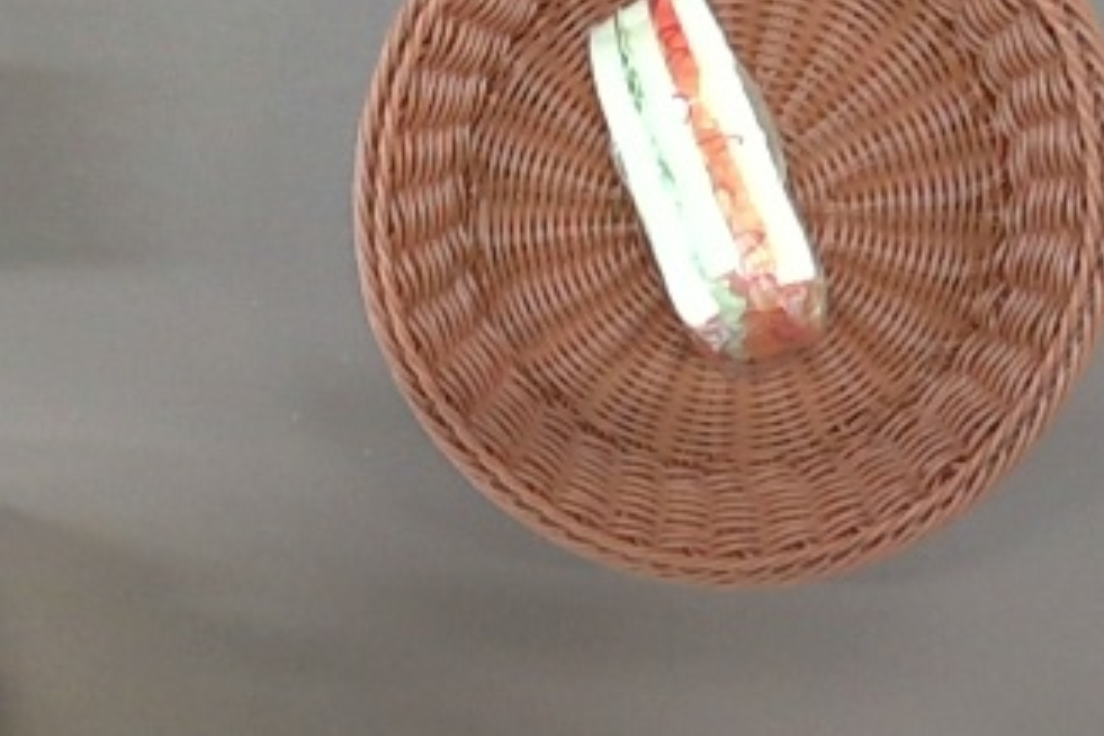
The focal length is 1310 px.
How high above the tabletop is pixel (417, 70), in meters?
Roughly 0.052 m.
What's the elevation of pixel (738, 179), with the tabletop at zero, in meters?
Roughly 0.097 m.
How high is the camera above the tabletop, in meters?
Roughly 0.570 m.
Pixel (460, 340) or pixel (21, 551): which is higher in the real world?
Pixel (460, 340).
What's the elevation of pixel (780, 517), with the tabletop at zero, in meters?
Roughly 0.037 m.
